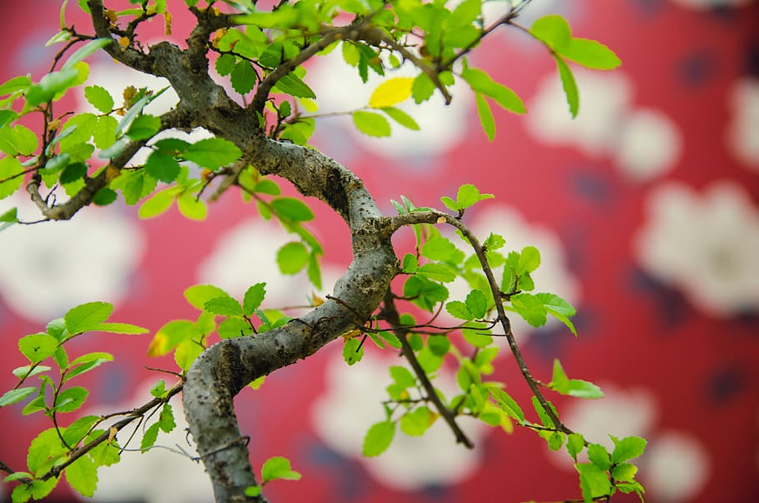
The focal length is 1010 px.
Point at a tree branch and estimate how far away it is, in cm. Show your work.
Location: (494, 289)
Edge pixels: (425, 212), (572, 432)
Size in pixels = sqrt((572 - 425)^2 + (432 - 212)^2) = 265 px
Actual size: about 9.5 cm
Distance = focal length * actual size / size in pixels = 1010 * 9.5 / 265 = 36.2 cm
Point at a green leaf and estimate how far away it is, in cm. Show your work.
Location: (494, 90)
Edge pixels: (463, 70), (525, 111)
Size in pixels = sqrt((525 - 463)^2 + (111 - 70)^2) = 74 px
Actual size: about 2.4 cm
Distance = focal length * actual size / size in pixels = 1010 * 2.4 / 74 = 32.8 cm
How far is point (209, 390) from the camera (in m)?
0.34
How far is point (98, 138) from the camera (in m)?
0.35
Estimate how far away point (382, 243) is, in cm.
37.1
